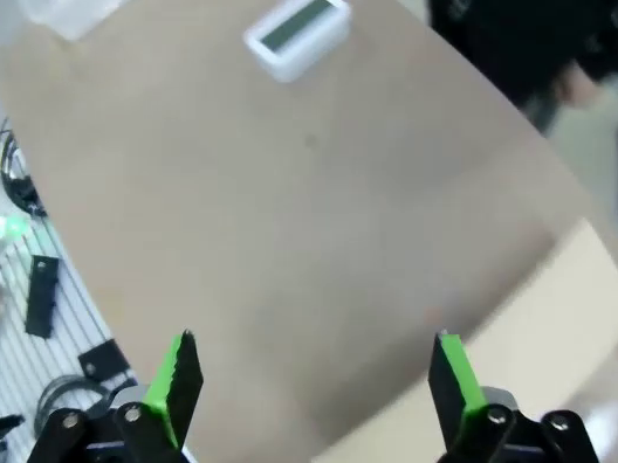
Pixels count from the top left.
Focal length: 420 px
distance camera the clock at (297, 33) The clock at (297, 33) sits about 19.9 inches away.
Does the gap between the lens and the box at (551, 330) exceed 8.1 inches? yes
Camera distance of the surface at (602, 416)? Looks like 16.2 inches.
